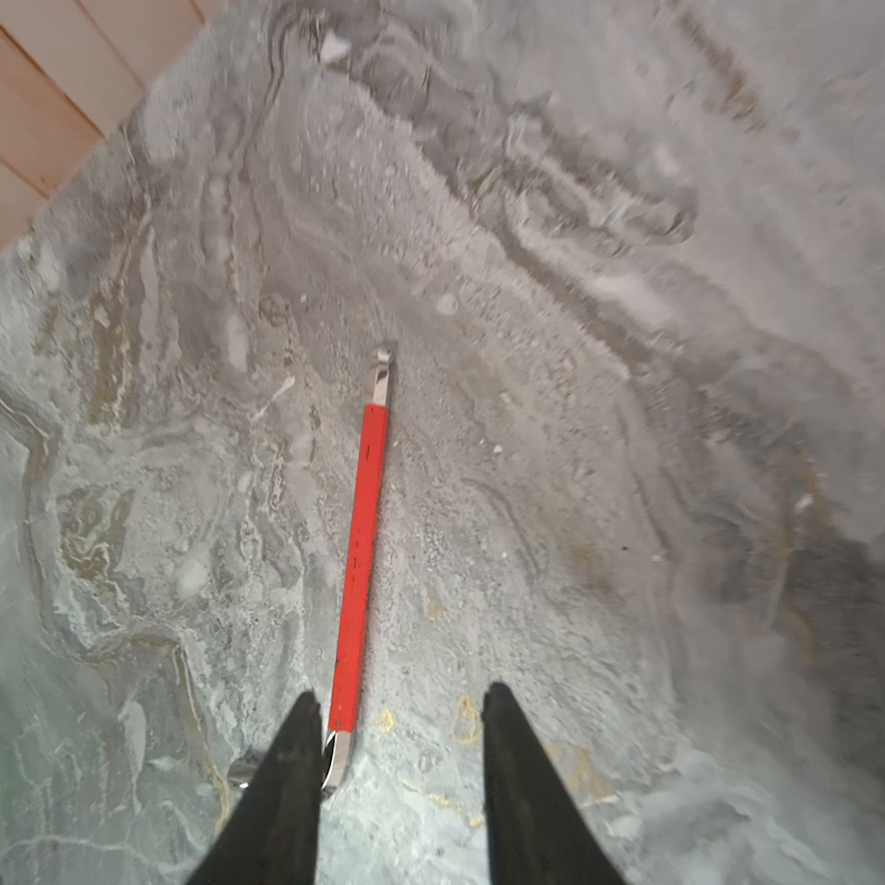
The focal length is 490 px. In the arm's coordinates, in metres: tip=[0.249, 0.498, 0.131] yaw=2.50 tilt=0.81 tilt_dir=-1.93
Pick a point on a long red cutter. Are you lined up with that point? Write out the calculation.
Long red cutter: at (377, 413)
Spot straight below the gripper: (467, 652)
Offset right in the image ≈ -0.035 m
Offset up in the image ≈ 0.095 m
Image right, in the arm's axes = (cos(yaw), sin(yaw)) = (cos(2.50), sin(2.50)) = (-0.801, 0.598)
Image up, in the arm's axes = (-sin(yaw), cos(yaw)) = (-0.598, -0.801)
Move = offset right × image right + offset up × image up = -0.035 × (-0.801, 0.598) + 0.095 × (-0.598, -0.801) = (-0.029, -0.097) m
Goal = tip + move = (0.249, 0.498) + (-0.029, -0.097) = (0.220, 0.401) m
Distance to move = √((-0.029)² + (-0.097)²) = 0.101 m
Lined up (within 0.02 m)? 0.101 ≥ 0.02, so no
